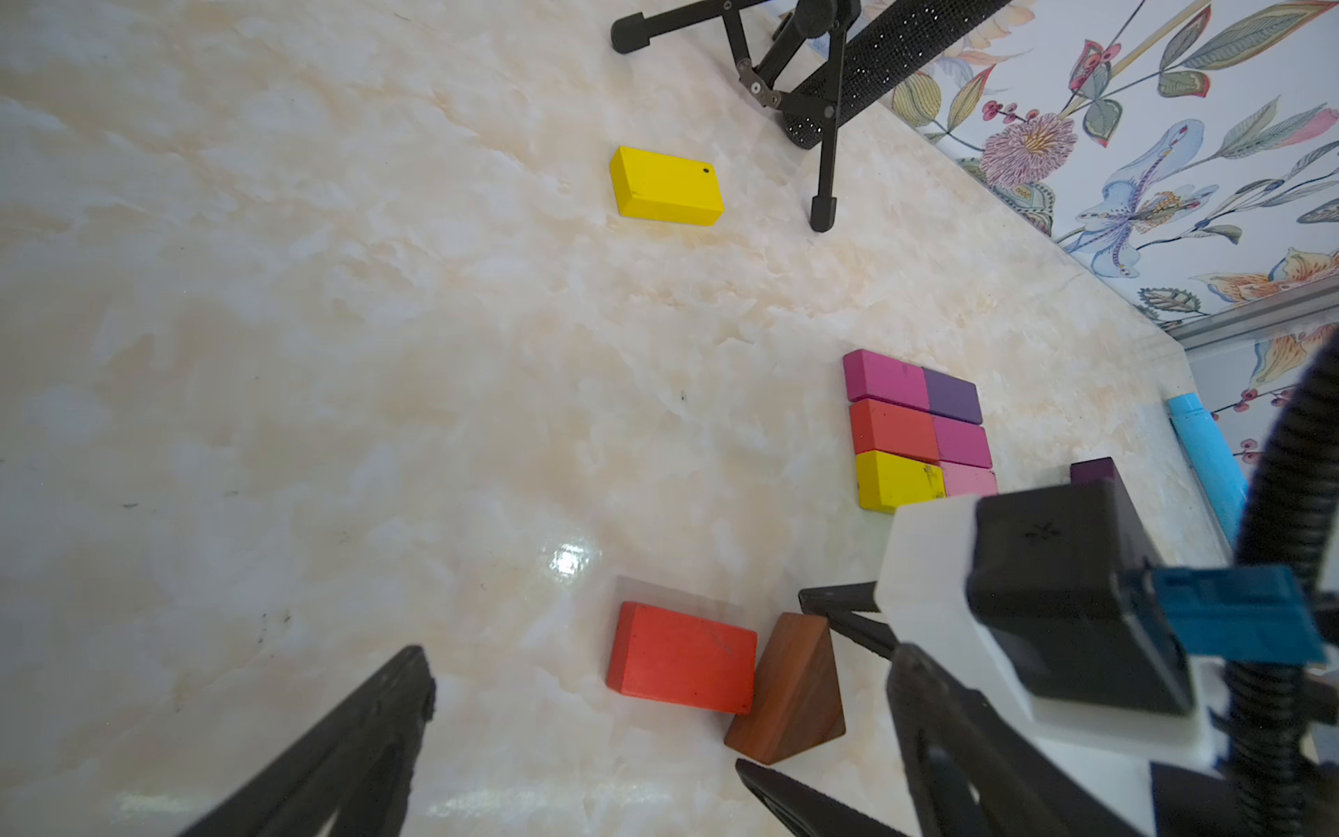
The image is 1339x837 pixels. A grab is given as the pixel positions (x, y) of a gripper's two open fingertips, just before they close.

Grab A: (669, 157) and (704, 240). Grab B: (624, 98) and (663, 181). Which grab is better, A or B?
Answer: A

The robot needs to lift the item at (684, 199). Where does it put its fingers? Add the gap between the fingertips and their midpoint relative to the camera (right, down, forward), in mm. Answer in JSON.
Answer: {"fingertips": [[646, 139], [686, 252]], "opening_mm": 68, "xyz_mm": [1, -111, 263]}

